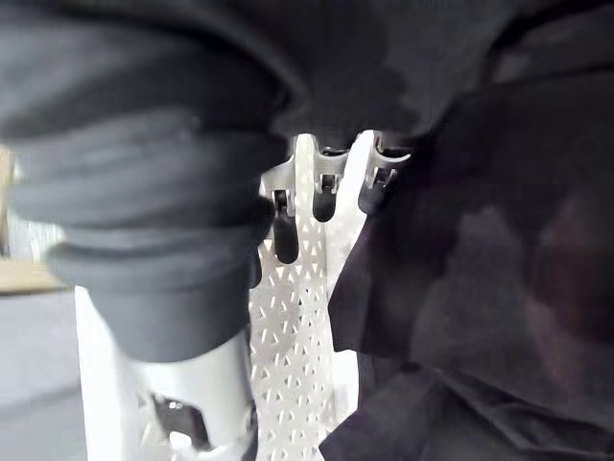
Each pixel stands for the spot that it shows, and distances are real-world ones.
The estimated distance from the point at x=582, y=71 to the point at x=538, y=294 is 8 cm.
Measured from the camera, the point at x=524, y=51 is 9 cm away.
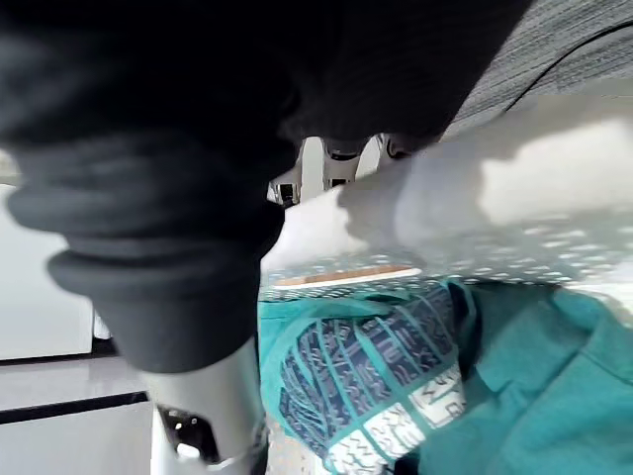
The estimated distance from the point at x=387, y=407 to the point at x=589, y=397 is 8 cm.
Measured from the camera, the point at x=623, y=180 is 5 cm away.
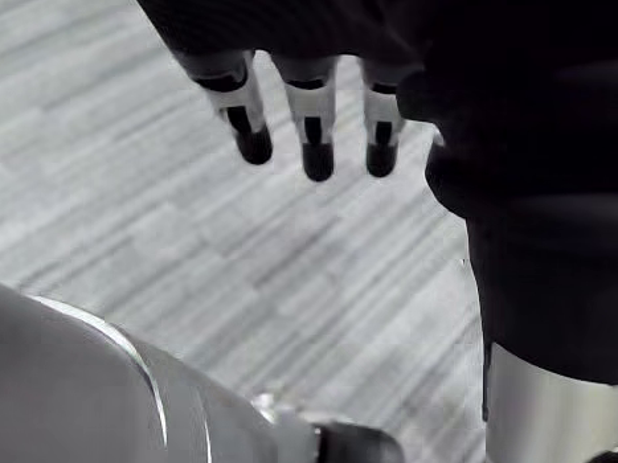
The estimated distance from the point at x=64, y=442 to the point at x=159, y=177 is 63 cm.
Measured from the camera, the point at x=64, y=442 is 11 cm away.
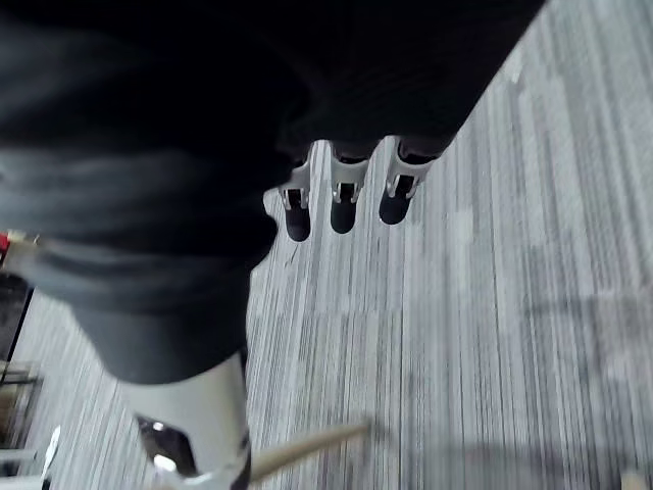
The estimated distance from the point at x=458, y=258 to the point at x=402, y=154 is 52 cm.
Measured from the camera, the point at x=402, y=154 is 13 cm away.
